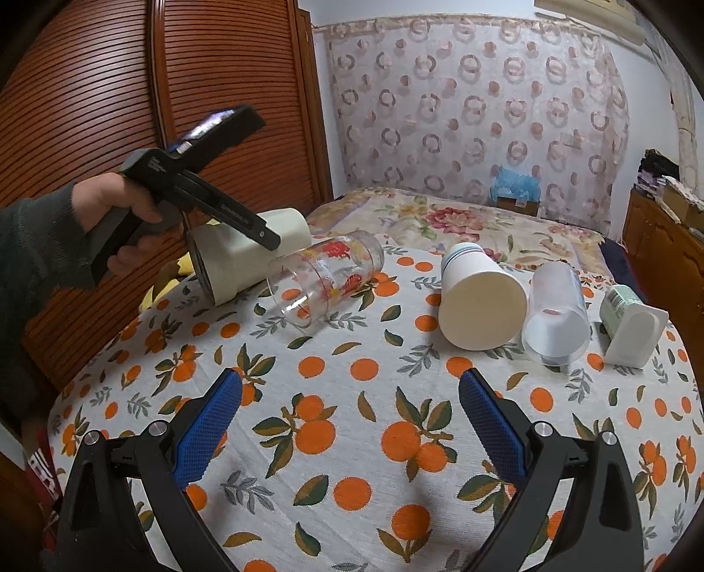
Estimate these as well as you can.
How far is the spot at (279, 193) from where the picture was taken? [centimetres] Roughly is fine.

108 cm

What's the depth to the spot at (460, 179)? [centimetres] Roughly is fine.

177 cm

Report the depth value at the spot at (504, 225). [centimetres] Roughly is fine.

102 cm

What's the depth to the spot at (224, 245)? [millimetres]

244 mm

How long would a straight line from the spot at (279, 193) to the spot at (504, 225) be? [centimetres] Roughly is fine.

99 cm

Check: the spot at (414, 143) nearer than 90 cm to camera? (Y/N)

N

